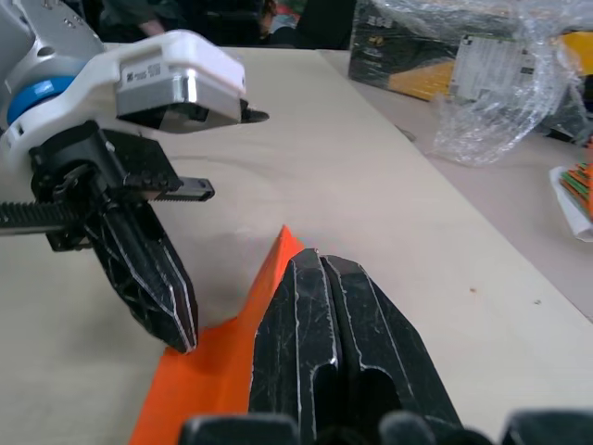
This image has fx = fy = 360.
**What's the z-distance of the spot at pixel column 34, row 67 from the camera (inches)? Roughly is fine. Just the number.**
6

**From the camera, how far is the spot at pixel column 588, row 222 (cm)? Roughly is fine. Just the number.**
27

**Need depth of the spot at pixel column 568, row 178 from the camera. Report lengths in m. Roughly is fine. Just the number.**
0.30

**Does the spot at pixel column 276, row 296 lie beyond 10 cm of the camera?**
no

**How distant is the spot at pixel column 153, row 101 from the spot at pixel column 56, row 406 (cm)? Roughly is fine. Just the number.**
13

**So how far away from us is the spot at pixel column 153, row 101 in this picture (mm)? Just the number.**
142

